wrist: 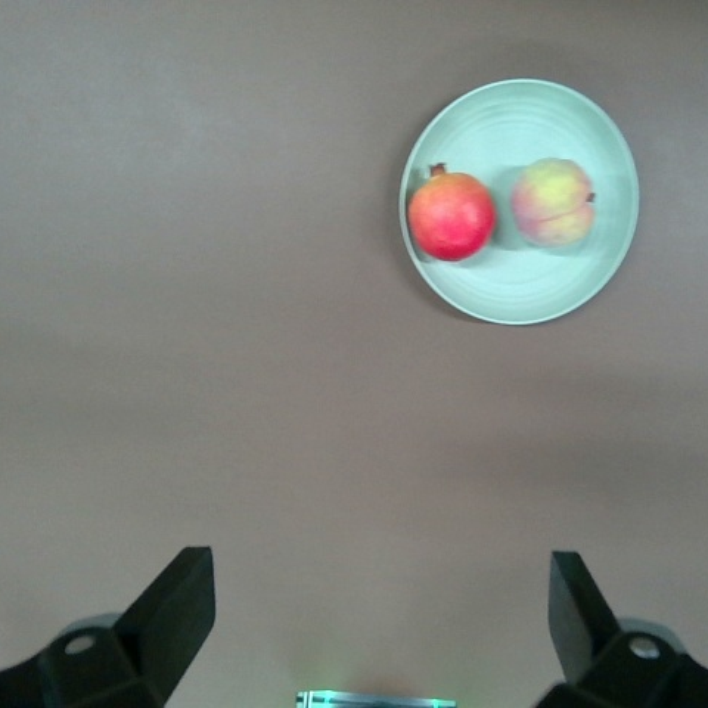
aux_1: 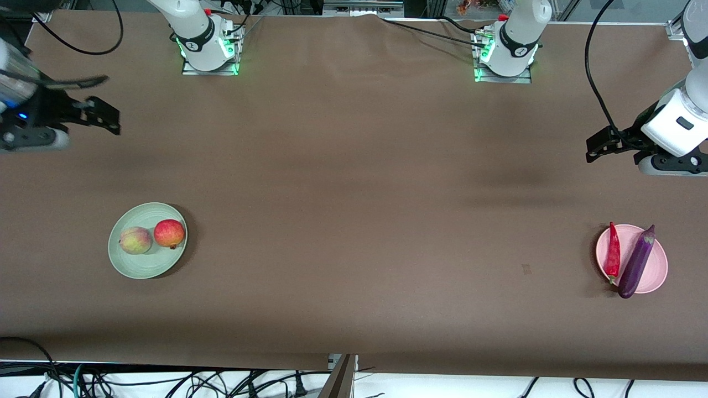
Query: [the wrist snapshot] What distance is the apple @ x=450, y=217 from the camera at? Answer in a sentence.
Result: Measured from the camera, the apple @ x=450, y=217 is 499 mm away.
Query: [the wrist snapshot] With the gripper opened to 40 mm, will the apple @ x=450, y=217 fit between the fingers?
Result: no
